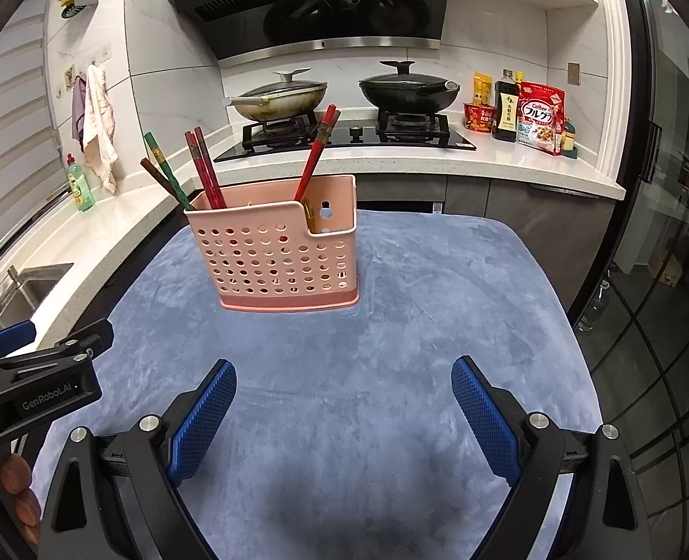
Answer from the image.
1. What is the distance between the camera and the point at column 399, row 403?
252 millimeters
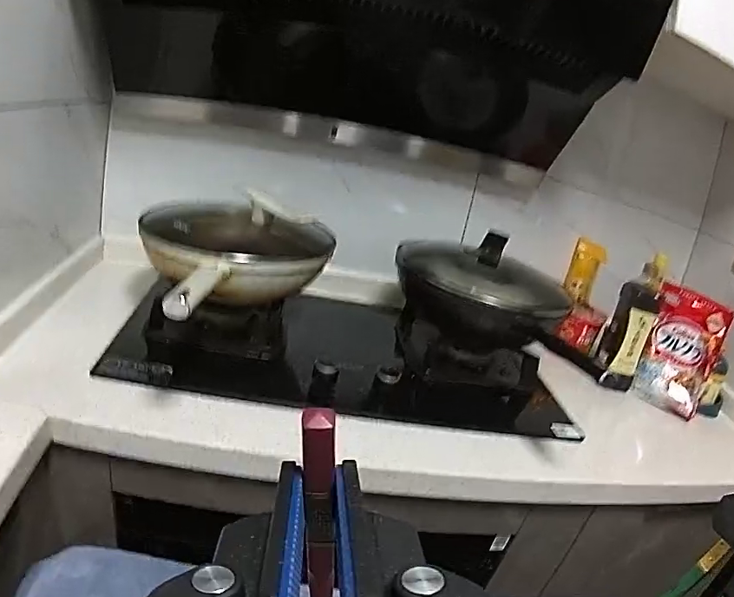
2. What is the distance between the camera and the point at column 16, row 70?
568 millimeters
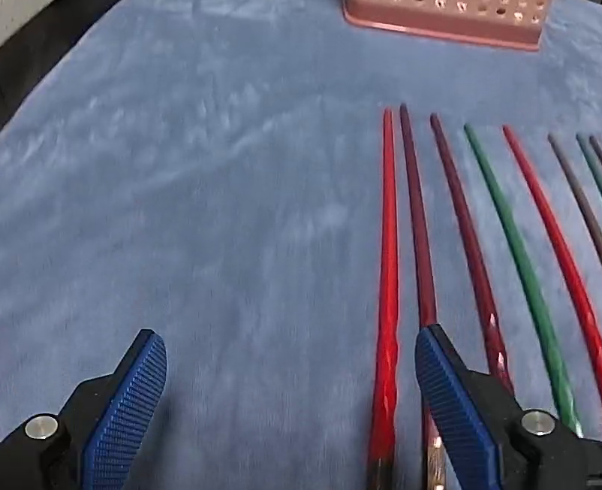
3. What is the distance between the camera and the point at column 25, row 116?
262 millimeters
